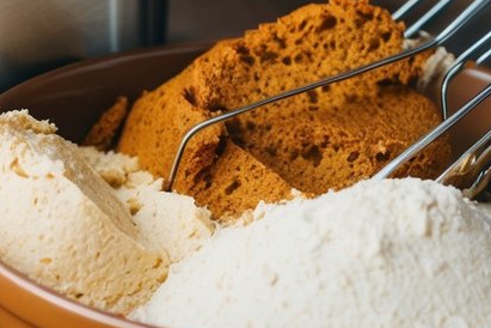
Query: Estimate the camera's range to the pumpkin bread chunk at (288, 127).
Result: 961 millimeters
